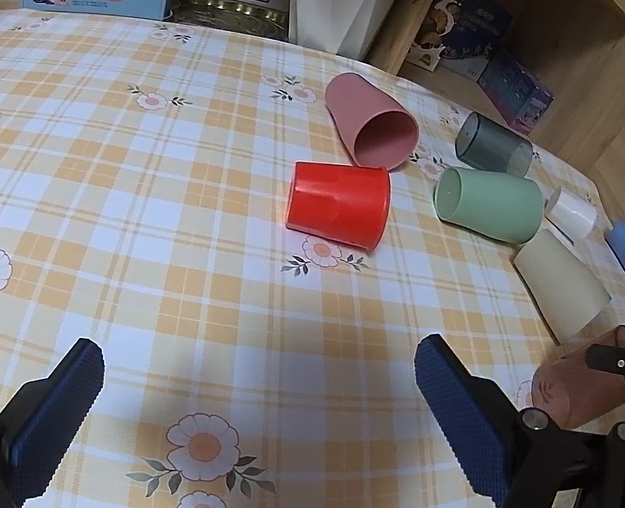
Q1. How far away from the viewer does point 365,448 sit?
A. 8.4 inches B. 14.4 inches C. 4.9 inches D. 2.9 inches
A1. A

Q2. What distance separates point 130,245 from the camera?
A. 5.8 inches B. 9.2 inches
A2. B

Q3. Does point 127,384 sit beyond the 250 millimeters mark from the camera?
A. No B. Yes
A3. A

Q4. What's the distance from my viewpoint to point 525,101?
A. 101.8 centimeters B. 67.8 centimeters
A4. B

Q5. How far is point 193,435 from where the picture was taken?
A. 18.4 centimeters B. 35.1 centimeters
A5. A

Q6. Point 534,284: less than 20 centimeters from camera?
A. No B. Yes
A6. A

